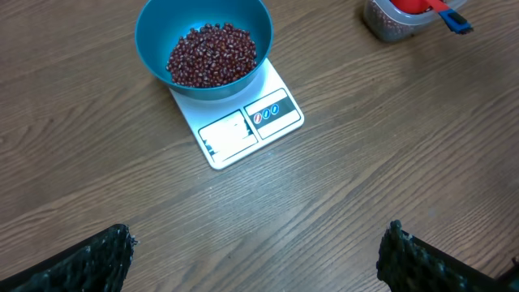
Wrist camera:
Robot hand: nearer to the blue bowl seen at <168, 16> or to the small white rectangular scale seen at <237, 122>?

The small white rectangular scale.

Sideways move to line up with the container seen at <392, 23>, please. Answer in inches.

Right 7.9 inches.

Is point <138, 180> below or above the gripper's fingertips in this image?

Above.

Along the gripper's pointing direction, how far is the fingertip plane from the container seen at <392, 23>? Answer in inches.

Approx. 14.6 inches.

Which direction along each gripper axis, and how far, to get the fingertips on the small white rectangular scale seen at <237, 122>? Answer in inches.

Left 1.3 inches, down 2.5 inches, forward 11.0 inches.

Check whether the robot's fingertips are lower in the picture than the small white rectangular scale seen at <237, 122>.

Yes.

